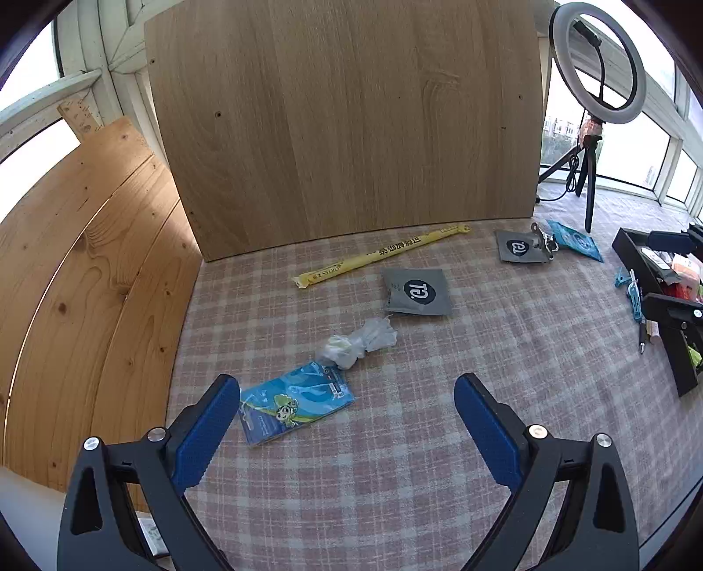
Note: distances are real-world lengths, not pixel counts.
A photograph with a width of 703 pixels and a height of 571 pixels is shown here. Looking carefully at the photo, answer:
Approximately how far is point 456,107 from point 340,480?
1.247 feet

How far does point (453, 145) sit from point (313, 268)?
0.22 metres

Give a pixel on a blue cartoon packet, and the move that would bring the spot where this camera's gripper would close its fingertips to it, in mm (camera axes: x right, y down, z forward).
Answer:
(295, 402), offset (-42, 49, 71)

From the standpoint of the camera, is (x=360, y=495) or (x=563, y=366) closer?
(x=360, y=495)

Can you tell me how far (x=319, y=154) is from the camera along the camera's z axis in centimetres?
26.2

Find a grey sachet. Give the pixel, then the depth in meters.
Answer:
(418, 292), 0.257 meters

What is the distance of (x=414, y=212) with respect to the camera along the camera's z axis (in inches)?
12.52

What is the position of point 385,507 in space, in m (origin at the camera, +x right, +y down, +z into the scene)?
(0.026, 0.146, 0.146)

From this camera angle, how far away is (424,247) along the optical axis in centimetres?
29.6

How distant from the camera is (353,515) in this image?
144 millimetres

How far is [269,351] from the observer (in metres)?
0.24

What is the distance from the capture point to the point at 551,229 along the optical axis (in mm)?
300

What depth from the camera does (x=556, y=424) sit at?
157 millimetres

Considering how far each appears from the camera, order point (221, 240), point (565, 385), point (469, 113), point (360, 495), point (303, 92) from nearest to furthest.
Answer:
1. point (360, 495)
2. point (565, 385)
3. point (303, 92)
4. point (469, 113)
5. point (221, 240)

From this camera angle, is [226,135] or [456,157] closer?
[226,135]

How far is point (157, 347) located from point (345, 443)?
0.23 m

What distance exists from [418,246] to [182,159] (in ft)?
0.96

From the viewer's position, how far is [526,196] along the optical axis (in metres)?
0.31

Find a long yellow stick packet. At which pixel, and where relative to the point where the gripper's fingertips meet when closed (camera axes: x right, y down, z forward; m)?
(382, 255), offset (0.038, -0.081, 0.156)

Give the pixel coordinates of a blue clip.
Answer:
(631, 290)

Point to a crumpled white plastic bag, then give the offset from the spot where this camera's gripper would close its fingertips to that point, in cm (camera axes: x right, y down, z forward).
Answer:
(358, 343), offset (0.9, 0.4, 10.0)

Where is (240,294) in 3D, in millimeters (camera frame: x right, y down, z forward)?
(-120, -4, 283)
